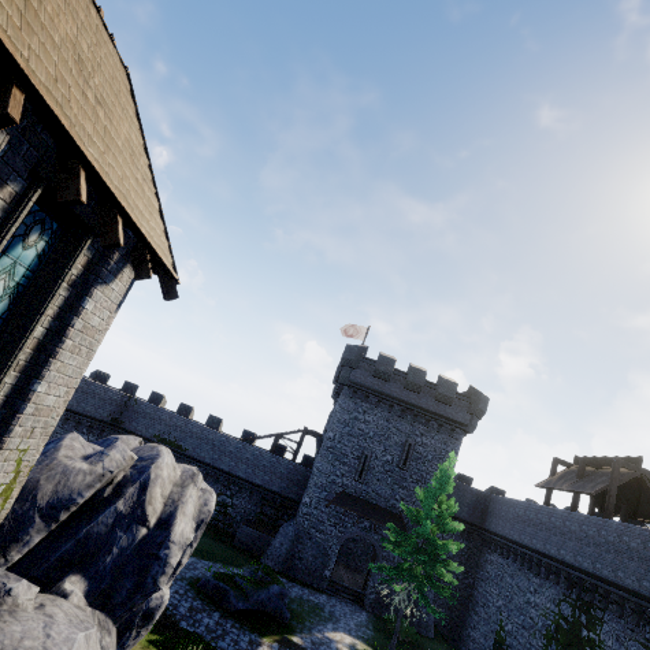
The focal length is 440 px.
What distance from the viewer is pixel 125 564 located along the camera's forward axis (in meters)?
9.02

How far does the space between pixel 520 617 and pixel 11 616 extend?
2895 centimetres

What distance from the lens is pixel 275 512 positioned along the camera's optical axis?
117 feet

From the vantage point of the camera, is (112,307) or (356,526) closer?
(112,307)

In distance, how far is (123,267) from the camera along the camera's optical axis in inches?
311

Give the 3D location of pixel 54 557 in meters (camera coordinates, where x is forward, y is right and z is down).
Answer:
(8.32, -5.14, 4.39)

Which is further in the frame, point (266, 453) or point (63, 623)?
point (266, 453)

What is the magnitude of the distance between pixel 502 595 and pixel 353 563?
44.4 ft

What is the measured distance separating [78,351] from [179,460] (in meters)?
31.6

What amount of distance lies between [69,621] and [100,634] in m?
1.59

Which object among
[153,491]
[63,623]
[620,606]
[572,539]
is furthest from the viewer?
[572,539]

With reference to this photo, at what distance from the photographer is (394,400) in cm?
3455

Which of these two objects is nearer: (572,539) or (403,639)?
(572,539)

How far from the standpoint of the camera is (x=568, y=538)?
24110 mm

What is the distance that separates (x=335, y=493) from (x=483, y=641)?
513 inches

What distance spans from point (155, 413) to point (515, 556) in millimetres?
28631

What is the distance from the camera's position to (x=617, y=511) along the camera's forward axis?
89.6 ft

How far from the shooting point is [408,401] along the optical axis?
34362mm

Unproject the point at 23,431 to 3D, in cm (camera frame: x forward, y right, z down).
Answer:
(692, -481, 169)

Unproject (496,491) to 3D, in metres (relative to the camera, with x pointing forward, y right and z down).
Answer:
(39.79, 15.11, 14.76)

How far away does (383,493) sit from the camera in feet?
108

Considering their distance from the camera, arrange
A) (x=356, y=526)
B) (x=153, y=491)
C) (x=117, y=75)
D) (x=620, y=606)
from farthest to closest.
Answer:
(x=356, y=526) > (x=620, y=606) > (x=153, y=491) > (x=117, y=75)

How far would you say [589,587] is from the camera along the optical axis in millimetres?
21652
